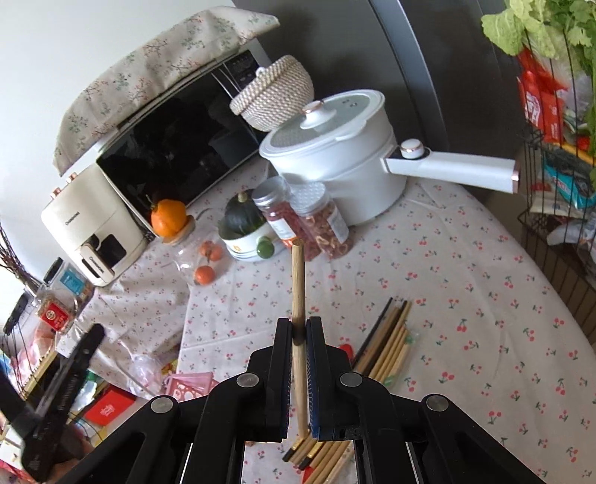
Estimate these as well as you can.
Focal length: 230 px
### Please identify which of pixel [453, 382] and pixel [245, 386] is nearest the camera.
Pixel [245, 386]

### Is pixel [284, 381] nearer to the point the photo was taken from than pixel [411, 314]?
Yes

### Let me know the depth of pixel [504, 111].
65.4 centimetres

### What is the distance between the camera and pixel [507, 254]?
29.7 centimetres

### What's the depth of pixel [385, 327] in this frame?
32.9 centimetres

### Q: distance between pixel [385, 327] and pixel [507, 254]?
20.0 centimetres

